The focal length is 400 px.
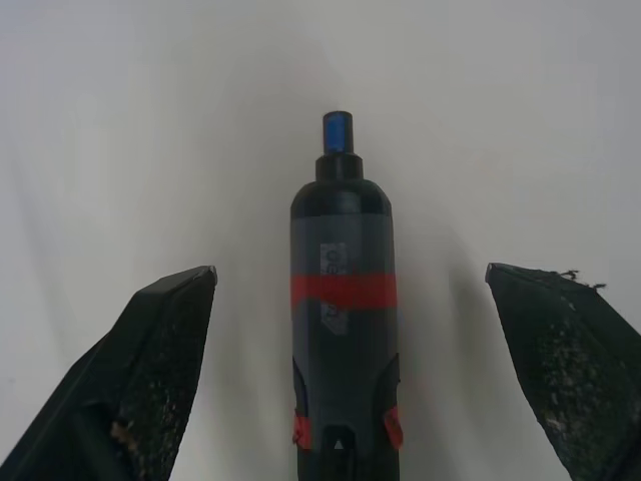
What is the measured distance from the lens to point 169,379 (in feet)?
0.231

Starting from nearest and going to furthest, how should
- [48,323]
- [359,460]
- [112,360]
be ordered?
[112,360] → [359,460] → [48,323]

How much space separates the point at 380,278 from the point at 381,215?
19 mm

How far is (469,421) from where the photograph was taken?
0.391 ft

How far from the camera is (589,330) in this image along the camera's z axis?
64mm

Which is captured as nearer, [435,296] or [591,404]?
[591,404]

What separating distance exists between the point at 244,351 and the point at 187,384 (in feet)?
0.208

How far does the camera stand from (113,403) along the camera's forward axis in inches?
2.20

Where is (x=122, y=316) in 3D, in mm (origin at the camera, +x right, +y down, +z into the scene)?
(-34, 13, 69)

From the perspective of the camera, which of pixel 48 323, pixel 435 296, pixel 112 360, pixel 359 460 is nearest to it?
pixel 112 360

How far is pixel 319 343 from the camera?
0.377 ft

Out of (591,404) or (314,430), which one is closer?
(591,404)

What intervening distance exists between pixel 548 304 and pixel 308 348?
0.066 metres

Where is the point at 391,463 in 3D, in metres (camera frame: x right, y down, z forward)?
(0.021, 0.063, 0.112)

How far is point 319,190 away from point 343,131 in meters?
0.023

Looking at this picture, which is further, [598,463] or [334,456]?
[334,456]

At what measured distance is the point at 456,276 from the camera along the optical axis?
131mm

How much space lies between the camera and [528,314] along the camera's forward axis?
0.081m

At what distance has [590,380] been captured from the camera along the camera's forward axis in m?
0.063

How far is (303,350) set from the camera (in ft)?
0.385

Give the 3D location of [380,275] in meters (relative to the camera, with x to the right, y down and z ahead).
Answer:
(0.018, 0.009, 0.117)

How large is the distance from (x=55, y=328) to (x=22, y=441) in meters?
0.135

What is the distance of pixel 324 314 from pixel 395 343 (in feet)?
0.079
